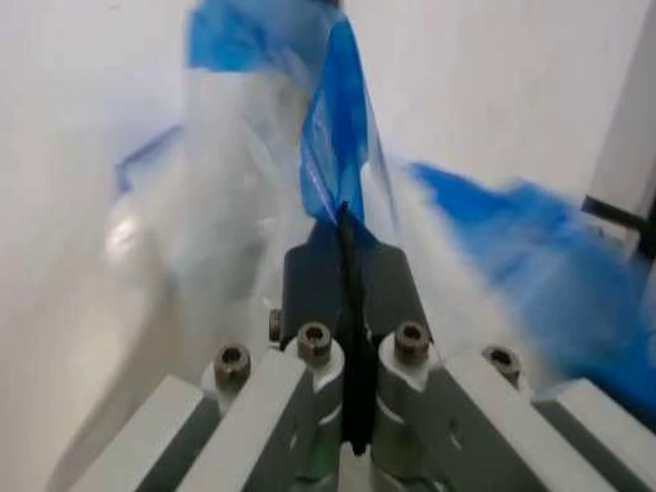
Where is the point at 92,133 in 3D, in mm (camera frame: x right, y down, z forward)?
(-156, -56, 257)

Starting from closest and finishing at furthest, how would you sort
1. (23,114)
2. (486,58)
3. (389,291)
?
(389,291) → (23,114) → (486,58)

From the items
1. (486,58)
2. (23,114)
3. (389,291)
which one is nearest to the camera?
(389,291)

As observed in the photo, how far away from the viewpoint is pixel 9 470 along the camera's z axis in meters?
0.29

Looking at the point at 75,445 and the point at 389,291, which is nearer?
the point at 389,291

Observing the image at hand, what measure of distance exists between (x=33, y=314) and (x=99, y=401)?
0.07 metres

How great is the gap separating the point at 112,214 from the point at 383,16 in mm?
250

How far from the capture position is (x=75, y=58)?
0.792ft

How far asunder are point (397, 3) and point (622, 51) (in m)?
0.38

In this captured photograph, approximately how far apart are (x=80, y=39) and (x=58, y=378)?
0.597 ft

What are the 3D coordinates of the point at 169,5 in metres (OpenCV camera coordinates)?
(-0.106, -0.120, 0.261)

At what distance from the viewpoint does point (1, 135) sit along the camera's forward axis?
0.23 metres

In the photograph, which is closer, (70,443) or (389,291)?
(389,291)

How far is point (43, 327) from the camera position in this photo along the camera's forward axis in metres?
0.27

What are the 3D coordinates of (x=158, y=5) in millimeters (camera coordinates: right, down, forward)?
(-112, -119, 258)

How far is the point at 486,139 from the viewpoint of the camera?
457 mm

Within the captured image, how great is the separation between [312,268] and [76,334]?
0.25m

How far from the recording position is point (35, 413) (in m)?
0.29

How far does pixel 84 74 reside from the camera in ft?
0.81

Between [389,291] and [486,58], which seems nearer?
[389,291]

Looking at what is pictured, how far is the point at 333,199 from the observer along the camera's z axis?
5.30 inches

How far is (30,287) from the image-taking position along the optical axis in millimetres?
262

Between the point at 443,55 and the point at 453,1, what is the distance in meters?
0.04
